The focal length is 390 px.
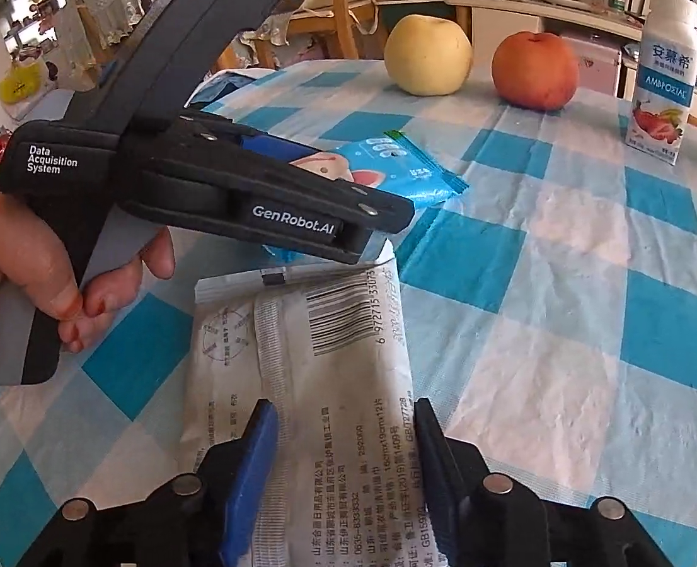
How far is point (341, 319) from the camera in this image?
128 millimetres

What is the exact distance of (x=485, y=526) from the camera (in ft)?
0.21

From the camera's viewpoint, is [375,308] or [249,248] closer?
[375,308]

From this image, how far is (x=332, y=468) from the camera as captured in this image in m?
0.10

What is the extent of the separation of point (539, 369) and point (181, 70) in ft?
0.50

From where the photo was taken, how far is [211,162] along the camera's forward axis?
0.10 metres

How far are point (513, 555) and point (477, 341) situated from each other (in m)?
0.10

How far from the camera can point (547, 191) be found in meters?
0.20

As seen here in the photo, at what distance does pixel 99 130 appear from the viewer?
83 mm

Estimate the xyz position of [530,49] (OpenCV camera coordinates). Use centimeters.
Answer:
(14.5, -19.2, 24.6)

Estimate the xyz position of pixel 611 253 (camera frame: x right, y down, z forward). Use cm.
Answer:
(13.1, -1.7, 16.2)

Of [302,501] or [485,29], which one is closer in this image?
[302,501]

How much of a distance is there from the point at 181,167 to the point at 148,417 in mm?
105

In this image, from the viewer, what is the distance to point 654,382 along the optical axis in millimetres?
114

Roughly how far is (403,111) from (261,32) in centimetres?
132.7

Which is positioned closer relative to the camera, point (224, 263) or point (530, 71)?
point (224, 263)

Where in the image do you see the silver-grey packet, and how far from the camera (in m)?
[321, 452], 0.106 m

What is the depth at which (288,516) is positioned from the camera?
94 millimetres
